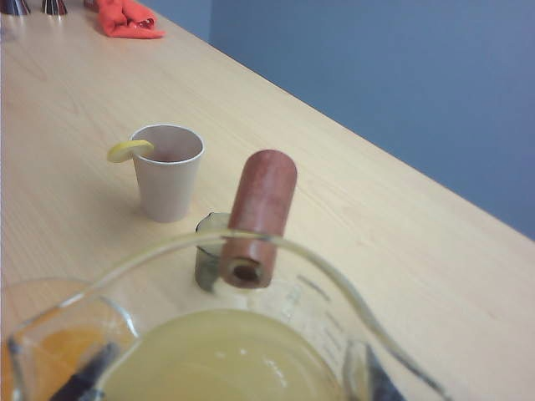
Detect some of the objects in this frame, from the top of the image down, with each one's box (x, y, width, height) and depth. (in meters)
- red cloth: [98, 0, 67, 38]; 0.836 m
- white paper cup: [130, 124, 74, 98]; 0.390 m
- lemon slice: [107, 140, 47, 23]; 0.367 m

